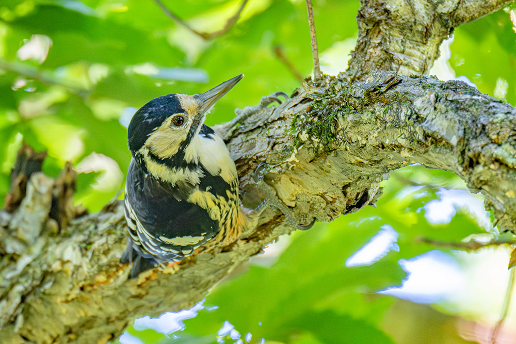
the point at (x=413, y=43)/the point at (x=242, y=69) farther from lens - The point at (x=242, y=69).
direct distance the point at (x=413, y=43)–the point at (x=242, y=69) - 14.7 cm.
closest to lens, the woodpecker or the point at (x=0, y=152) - The woodpecker.
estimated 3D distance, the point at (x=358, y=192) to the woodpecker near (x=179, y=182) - 9.1 cm.
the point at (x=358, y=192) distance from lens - 26.8 cm.
